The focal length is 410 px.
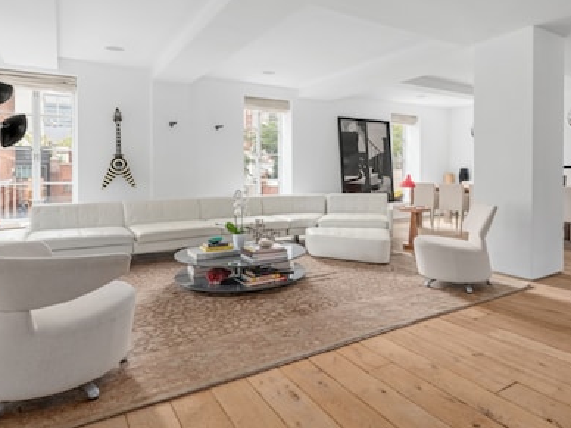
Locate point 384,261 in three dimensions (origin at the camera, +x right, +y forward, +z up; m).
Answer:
(1.16, 4.73, -0.53)

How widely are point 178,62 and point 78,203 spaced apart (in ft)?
7.26

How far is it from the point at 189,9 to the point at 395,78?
334 centimetres

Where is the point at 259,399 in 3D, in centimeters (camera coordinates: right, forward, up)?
(-11, 215, -90)

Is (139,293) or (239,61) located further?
(239,61)

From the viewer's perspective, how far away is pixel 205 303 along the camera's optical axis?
142 inches

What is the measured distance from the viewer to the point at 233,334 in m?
2.93

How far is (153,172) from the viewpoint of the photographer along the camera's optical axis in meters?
6.55

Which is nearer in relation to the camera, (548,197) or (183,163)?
(548,197)

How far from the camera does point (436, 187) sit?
7488 millimetres

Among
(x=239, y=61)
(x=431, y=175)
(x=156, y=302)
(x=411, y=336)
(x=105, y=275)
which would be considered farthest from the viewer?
(x=431, y=175)

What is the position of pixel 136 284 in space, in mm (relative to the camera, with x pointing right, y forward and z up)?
(-1422, 4305, -665)

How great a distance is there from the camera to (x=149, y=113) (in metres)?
6.52

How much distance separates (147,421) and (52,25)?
3898 mm

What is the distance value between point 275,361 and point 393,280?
76.5 inches

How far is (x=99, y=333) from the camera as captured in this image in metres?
2.23

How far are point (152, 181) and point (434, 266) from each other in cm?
452

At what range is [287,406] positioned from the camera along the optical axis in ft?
6.81

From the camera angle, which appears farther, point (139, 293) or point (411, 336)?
point (139, 293)

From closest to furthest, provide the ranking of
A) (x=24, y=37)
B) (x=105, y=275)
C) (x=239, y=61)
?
1. (x=105, y=275)
2. (x=24, y=37)
3. (x=239, y=61)

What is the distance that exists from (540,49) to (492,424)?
349cm

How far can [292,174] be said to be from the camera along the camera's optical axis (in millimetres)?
7868

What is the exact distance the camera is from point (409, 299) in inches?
138
